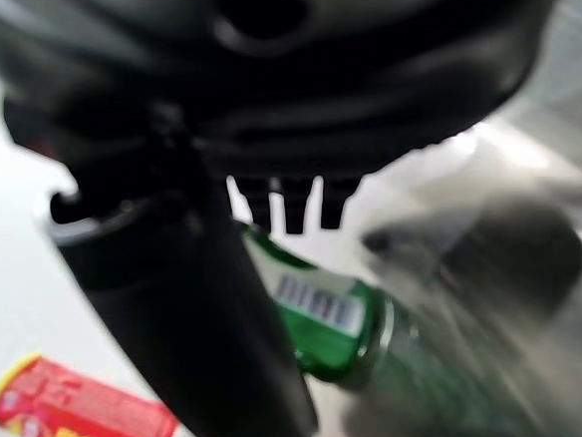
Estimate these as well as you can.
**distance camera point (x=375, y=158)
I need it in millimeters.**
66 millimeters

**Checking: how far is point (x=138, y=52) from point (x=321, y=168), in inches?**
1.5 inches

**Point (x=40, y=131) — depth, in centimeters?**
5.5 centimeters

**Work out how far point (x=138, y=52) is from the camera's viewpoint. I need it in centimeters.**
4.7 centimeters

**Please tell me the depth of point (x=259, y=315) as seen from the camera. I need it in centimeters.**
6.5 centimeters

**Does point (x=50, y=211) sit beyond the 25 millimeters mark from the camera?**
yep

